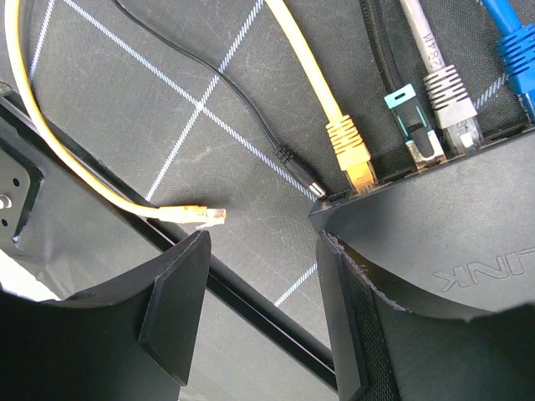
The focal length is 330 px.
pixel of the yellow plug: (351, 150)
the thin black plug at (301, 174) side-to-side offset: 19 millimeters to the right.
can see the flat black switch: Yes.
